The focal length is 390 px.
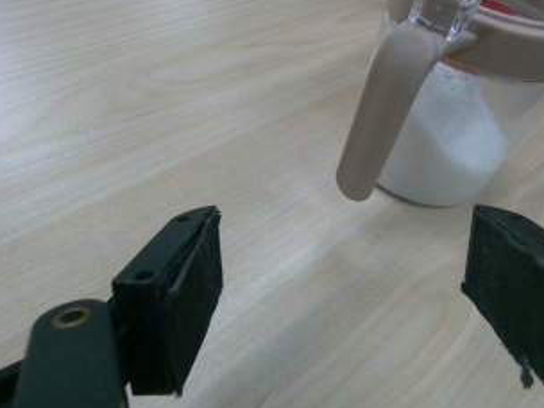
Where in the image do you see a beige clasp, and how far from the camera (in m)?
(383, 102), 0.123 m

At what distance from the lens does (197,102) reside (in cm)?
22.6

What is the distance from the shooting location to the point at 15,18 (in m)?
0.26

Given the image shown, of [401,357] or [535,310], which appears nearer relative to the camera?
[535,310]

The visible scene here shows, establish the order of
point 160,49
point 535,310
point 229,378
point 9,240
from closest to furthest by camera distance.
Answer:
point 535,310 < point 229,378 < point 9,240 < point 160,49

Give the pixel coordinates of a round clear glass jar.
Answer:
[464, 122]

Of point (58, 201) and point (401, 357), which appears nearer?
point (401, 357)

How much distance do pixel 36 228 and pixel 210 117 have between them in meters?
0.10

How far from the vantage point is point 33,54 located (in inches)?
9.50

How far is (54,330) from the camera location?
0.223 ft

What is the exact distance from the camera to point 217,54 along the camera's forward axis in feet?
0.85

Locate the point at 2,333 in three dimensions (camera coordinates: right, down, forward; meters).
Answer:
(-0.090, 0.044, 0.142)

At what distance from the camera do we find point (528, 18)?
0.16 meters

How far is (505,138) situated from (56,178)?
199 mm

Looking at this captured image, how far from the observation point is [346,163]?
14.8 cm

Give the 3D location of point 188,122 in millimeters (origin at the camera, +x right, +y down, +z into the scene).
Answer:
(-44, -44, 214)

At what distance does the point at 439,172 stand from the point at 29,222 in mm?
176

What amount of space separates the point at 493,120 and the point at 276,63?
153mm

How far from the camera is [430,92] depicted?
0.470 ft
